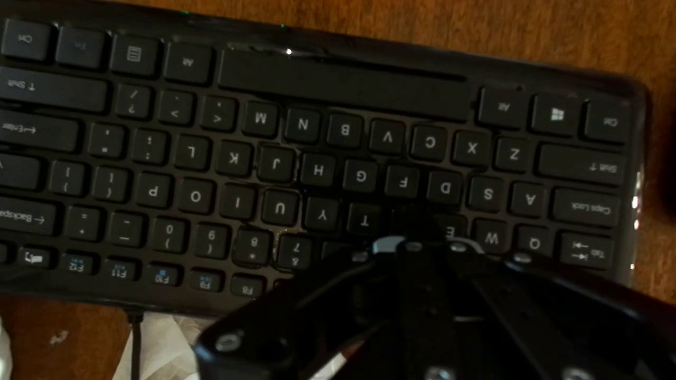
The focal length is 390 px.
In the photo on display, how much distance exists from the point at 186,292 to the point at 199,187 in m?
0.048

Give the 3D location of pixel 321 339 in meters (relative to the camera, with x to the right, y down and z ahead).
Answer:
(-0.005, 0.041, 0.107)

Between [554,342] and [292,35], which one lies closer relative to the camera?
[554,342]

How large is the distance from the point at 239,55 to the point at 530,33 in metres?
0.137

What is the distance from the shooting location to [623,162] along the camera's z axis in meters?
0.172

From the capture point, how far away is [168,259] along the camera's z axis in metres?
0.174

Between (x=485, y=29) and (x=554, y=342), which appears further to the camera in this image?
(x=485, y=29)

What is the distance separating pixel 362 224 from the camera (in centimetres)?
17.2

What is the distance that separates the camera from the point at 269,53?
17.2 centimetres

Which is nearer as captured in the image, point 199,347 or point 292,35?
point 199,347

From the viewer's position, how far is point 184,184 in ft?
0.563

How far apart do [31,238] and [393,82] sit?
175 mm

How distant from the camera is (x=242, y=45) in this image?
6.80 inches

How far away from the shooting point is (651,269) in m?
0.195

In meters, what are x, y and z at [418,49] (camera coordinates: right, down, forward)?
(0.035, -0.064, 0.175)

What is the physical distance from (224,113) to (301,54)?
4.3 centimetres

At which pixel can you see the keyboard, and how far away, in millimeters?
[232, 158], 172 millimeters

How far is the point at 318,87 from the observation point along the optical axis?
0.171 m
